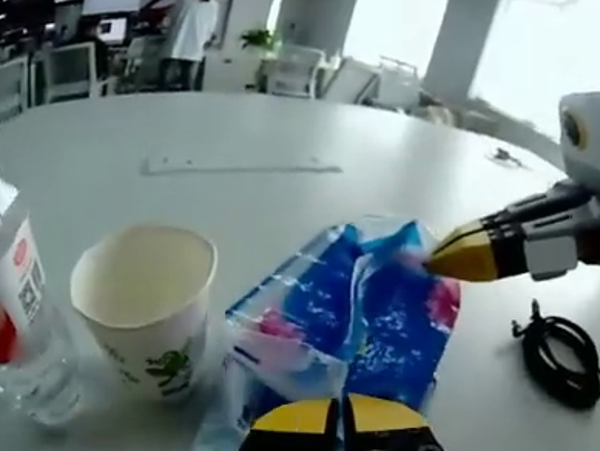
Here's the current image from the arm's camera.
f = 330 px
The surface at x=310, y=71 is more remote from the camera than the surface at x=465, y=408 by 113.1 inches.
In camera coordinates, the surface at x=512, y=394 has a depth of 7.4 inches.
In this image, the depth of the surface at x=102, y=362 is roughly 6.6 inches.
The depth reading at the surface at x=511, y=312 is 10.8 inches.
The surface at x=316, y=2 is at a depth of 175.4 inches.
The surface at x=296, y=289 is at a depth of 6.5 inches.
